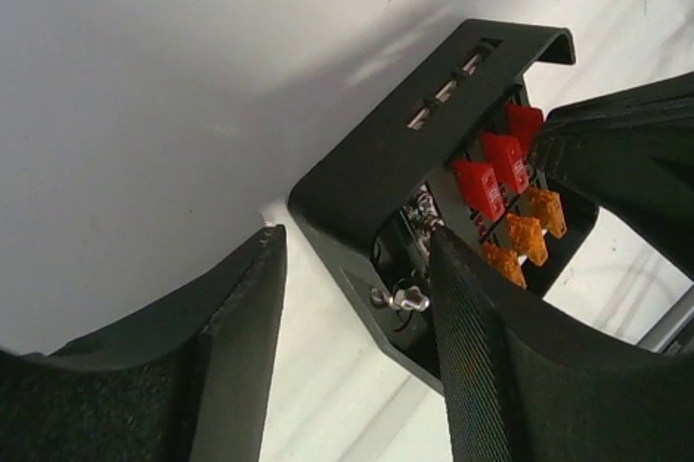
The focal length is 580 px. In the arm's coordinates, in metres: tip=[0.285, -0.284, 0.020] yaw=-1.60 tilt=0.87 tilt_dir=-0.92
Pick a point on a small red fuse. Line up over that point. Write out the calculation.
Small red fuse: at (477, 176)
Where the gripper would land: (333, 232)
Gap right in the image: about 0.033 m
Gap up in the image: about 0.013 m
Image right, in the arm's axes = (cos(yaw), sin(yaw)) = (cos(-1.60), sin(-1.60)) = (-0.029, -1.000)
Image up, in the arm's axes = (-sin(yaw), cos(yaw)) = (1.000, -0.029)
Move = gap right * image right + gap up * image up = 0.033 * (-0.029, -1.000) + 0.013 * (1.000, -0.029) = (0.012, -0.033) m
Goal = tip + move = (0.285, -0.284) + (0.012, -0.033) = (0.297, -0.317) m
Distance to move = sqrt(0.012^2 + (-0.033)^2) = 0.035 m
Lined up to begin with (within 0.02 m)? 0.035 >= 0.02, so no
